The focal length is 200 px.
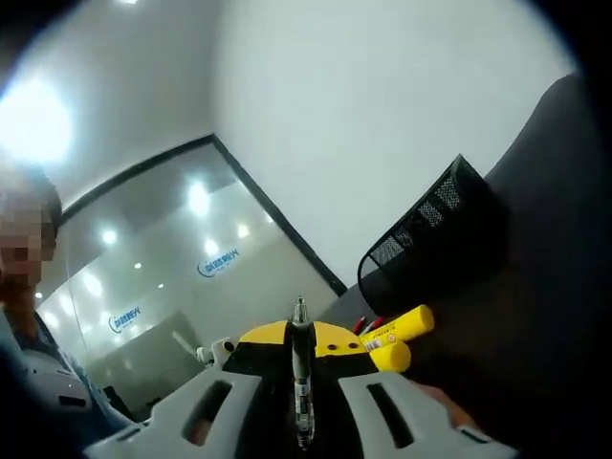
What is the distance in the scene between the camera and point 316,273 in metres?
1.117

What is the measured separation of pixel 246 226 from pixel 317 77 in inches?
34.31

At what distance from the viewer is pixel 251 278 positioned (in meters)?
1.003

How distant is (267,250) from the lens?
111.2cm

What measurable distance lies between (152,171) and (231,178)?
2.186 feet

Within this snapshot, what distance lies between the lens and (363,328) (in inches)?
11.98

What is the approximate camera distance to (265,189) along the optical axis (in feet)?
4.060

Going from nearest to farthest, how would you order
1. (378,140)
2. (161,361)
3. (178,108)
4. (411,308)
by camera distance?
(411,308) < (378,140) < (161,361) < (178,108)

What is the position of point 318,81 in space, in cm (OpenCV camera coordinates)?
(5.4, -53.4, 59.4)

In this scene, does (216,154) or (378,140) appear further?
(216,154)

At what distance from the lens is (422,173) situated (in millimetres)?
502

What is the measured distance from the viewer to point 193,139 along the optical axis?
1.410m

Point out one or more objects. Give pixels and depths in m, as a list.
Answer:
- silver pen (301,382): 0.101 m

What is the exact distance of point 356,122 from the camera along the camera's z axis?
0.587 metres

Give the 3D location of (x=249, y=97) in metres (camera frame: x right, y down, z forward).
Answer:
(-0.305, -0.730, 0.923)

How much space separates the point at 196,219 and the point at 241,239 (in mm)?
311

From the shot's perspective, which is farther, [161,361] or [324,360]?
[161,361]

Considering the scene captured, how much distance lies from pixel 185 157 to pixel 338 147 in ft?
4.144
